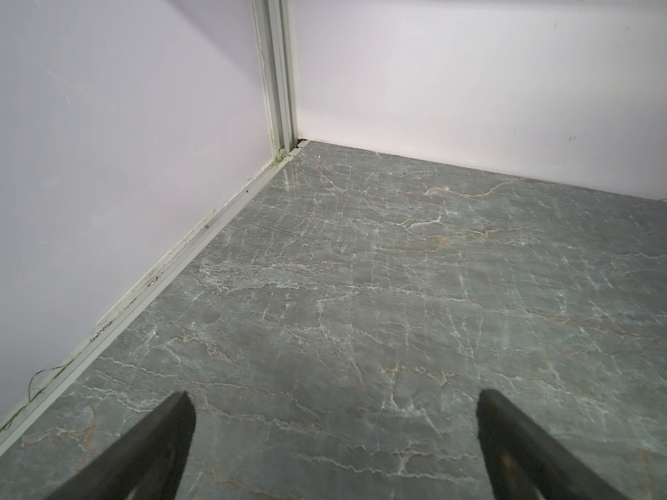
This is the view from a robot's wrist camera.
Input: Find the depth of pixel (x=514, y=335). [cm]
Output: Depth: 22 cm.
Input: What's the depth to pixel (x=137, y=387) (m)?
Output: 0.19 m or so.
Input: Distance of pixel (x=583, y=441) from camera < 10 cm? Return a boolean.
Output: false
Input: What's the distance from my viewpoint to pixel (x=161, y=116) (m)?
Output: It's roughly 0.29 m from the lens.
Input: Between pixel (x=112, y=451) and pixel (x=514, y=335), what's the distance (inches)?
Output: Best guess: 10 in.
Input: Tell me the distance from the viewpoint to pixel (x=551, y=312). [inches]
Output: 9 in or so.
